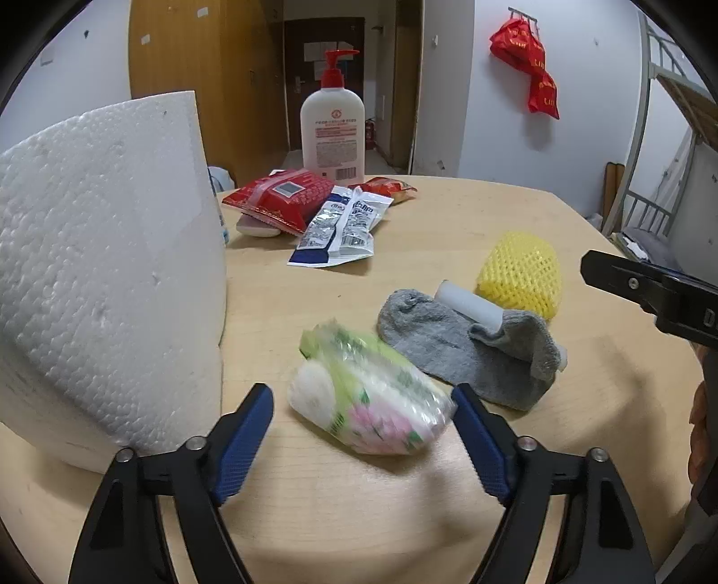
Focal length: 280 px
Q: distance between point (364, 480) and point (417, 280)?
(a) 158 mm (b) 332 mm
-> (a) 158 mm
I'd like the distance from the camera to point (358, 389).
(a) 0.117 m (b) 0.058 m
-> (a) 0.117 m
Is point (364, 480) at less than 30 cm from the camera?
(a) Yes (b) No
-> (a) Yes
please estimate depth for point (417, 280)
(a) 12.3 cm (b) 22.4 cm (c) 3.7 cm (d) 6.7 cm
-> (b) 22.4 cm
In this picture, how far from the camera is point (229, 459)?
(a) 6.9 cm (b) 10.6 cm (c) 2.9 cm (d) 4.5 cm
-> (a) 6.9 cm
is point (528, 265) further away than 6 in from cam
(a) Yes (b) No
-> (a) Yes
